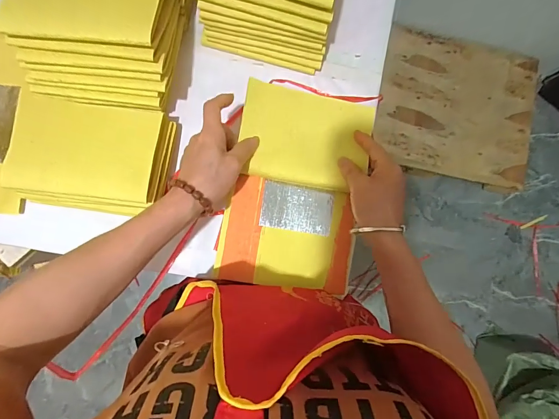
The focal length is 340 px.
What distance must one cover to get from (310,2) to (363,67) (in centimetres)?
13.4

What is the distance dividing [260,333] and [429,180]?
1323mm

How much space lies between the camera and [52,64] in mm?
380

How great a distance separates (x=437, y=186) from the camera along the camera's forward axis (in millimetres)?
1444

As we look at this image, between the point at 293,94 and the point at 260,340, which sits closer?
the point at 260,340

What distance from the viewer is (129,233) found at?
30.6 cm

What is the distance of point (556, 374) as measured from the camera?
1145mm

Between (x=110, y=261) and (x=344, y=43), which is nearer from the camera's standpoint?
(x=110, y=261)

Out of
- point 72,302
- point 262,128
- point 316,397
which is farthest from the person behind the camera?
point 262,128

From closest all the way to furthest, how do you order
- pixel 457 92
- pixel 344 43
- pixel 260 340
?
1. pixel 260 340
2. pixel 344 43
3. pixel 457 92

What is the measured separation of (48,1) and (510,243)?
167.5 cm

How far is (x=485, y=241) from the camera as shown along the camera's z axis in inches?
55.68

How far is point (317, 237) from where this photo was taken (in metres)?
0.41

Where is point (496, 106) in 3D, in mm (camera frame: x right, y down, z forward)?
(880, -418, 1377)

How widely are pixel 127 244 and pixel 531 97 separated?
1.65 m

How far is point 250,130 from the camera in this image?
402mm

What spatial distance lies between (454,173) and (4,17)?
142.2 cm

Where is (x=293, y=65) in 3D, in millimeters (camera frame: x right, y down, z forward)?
(20, -201, 473)

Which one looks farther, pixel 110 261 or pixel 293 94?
pixel 293 94

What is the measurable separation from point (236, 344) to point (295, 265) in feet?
0.61

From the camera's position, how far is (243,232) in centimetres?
40.2

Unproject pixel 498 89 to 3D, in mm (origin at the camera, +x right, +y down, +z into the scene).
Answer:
(873, -477, 1352)

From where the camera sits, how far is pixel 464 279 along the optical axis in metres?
1.38
